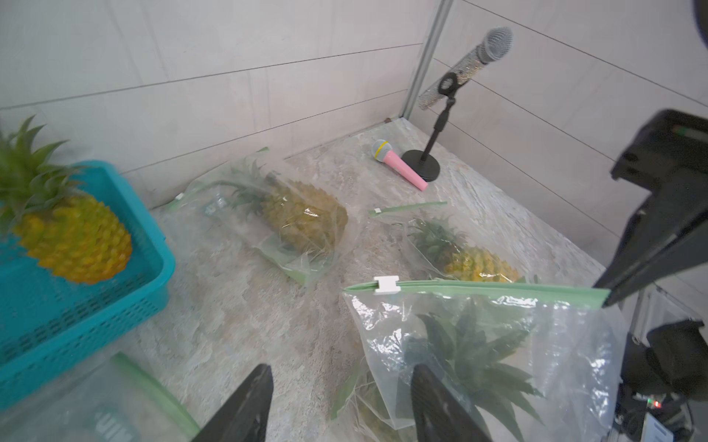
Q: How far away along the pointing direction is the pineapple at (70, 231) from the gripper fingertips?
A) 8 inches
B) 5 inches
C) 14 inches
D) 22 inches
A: A)
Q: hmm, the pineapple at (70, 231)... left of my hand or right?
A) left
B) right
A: A)
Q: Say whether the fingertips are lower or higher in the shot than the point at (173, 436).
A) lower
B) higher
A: B)
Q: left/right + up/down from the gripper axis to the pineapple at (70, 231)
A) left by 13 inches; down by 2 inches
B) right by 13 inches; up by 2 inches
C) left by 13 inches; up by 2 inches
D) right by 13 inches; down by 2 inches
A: A)
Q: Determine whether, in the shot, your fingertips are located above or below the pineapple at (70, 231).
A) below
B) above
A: A)
